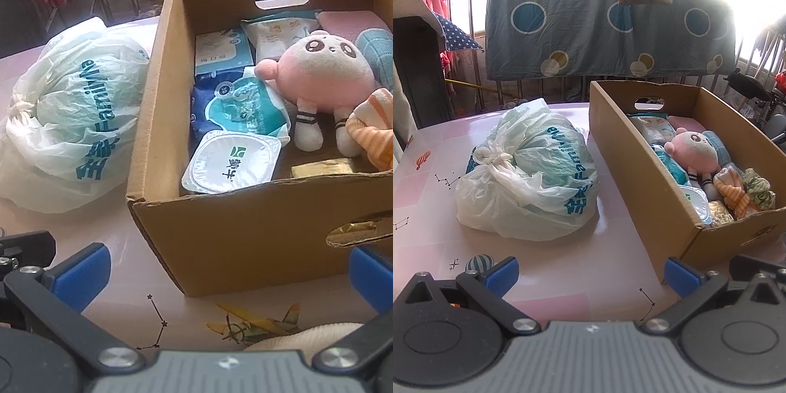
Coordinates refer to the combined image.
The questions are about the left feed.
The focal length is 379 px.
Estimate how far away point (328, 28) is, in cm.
43.5
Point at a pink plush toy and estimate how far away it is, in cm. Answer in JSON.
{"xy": [324, 73], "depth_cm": 32.3}
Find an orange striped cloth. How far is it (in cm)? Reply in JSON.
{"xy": [378, 129], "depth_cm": 29.3}
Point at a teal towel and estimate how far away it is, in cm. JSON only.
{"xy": [384, 54], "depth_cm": 34.7}
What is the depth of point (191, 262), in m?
0.226
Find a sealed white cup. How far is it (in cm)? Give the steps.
Location: (230, 162)
Edge pixels: (190, 160), (275, 167)
Apparent size = sqrt((275 - 190)^2 + (167 - 160)^2) = 85 px
Real size: about 6.1 cm
Distance from the camera = focal length * real size / apparent size = 379 * 6.1 / 85 = 27.2 cm
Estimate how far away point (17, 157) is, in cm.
32.4
